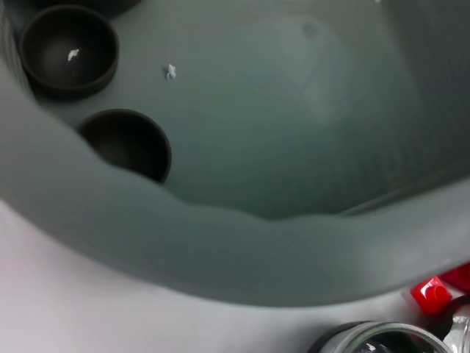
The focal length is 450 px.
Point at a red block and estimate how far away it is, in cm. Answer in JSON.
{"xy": [431, 294], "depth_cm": 25.8}
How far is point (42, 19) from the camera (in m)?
0.232
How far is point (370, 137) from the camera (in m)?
0.281
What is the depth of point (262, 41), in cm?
28.3
